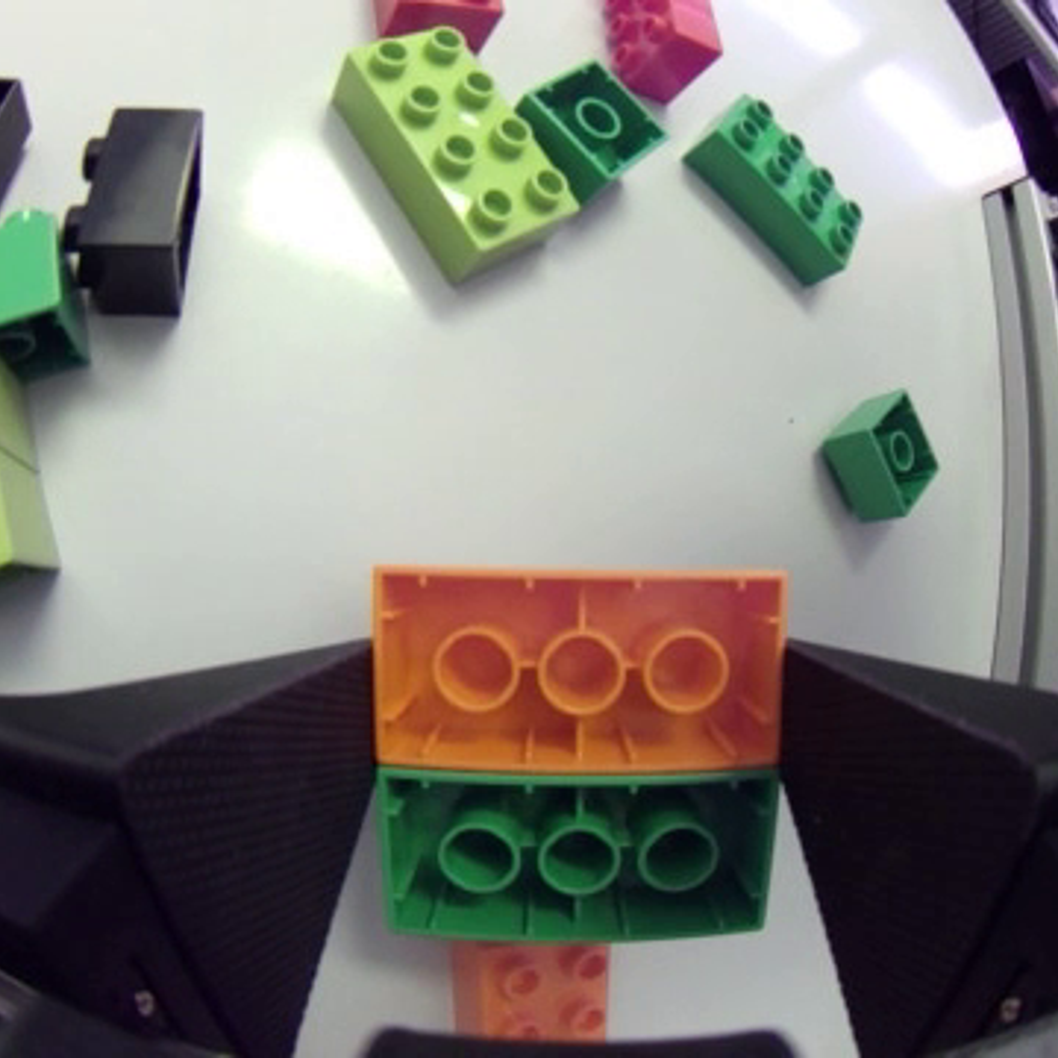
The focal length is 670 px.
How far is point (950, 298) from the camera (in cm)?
27.7
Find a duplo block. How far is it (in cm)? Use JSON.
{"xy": [595, 130], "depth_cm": 16.3}
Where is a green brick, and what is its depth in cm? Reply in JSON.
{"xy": [471, 177], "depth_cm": 13.7}
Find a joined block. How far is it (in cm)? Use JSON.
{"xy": [551, 671], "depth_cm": 10.3}
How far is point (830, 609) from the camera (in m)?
0.20
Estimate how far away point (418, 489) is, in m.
0.14
